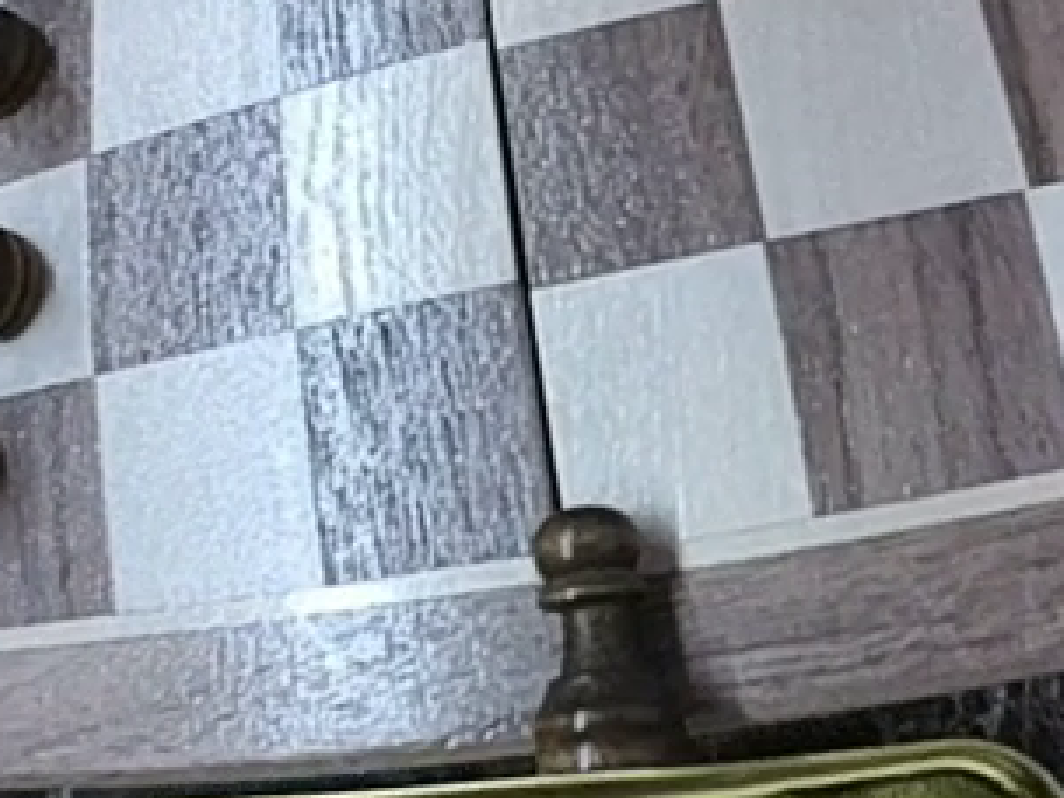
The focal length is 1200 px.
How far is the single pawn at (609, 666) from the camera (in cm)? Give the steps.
True size ≈ 2.7 cm
Edges: (597, 504), (617, 766)
Size in the image = √((617 - 597)² + (766 - 504)²) = 263 px
Depth = focal length × true size / size in the image = 1200 × 2.7 / 263 = 12.3 cm
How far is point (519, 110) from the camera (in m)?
0.139
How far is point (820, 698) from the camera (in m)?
0.123
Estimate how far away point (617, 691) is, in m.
0.119
